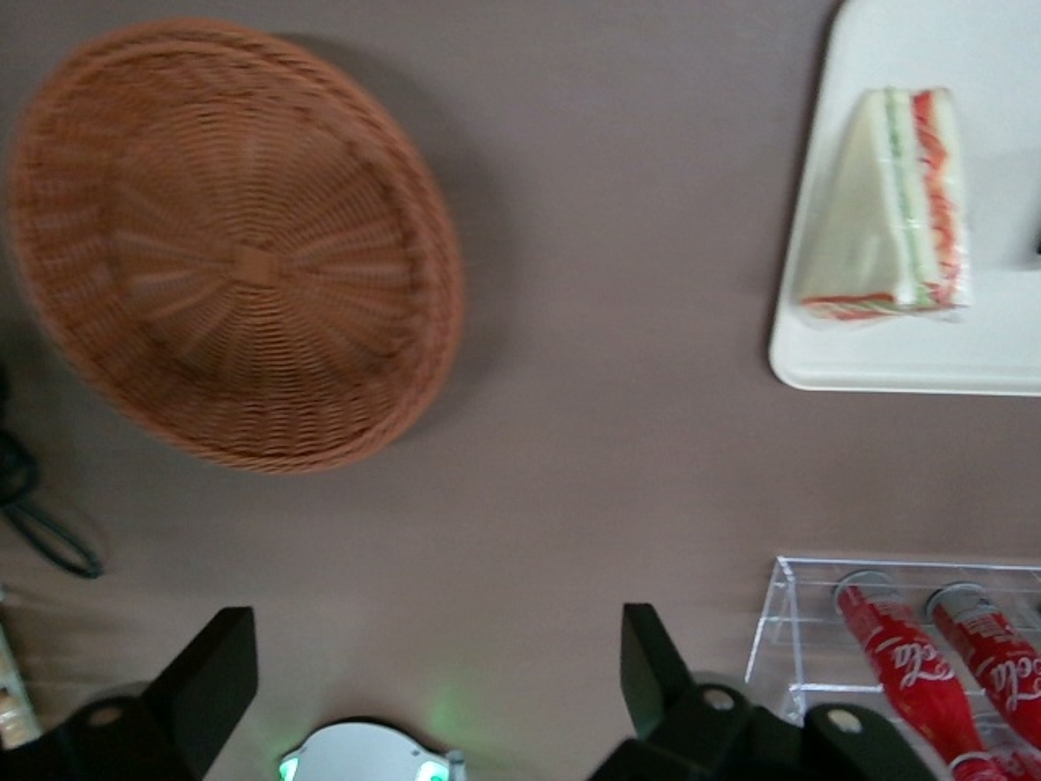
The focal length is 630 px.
If a short strip of tape had to go all the way around its width, which is it more likely to reach around, the basket seen at (236, 244) or the sandwich?
(1) the basket (2) the sandwich
-> 2
At the same range, which of the sandwich or the basket seen at (236, 244) would return fewer points to a depth camera?
(1) the basket (2) the sandwich
-> 2
